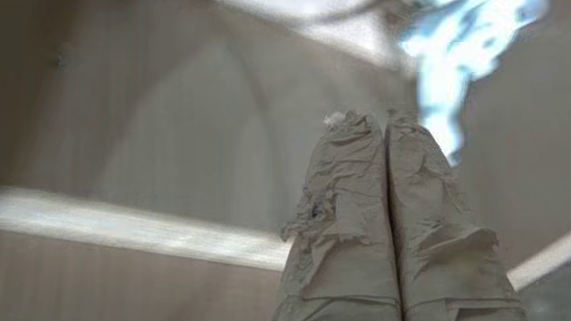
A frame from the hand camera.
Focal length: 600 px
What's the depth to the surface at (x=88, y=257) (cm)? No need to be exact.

roughly 19 centimetres

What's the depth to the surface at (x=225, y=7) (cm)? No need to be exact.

roughly 27 centimetres

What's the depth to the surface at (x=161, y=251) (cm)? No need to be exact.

roughly 21 centimetres

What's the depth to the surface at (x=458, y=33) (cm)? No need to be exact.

roughly 22 centimetres

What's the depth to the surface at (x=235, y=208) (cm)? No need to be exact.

roughly 22 centimetres

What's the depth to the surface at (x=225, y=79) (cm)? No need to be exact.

roughly 25 centimetres

